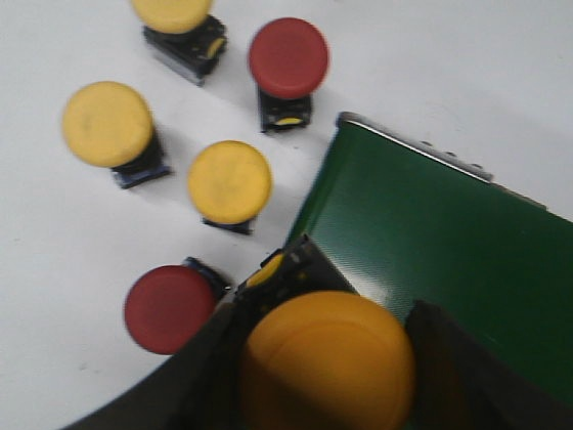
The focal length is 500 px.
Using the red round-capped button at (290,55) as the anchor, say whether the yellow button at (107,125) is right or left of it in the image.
left
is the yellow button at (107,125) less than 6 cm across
yes
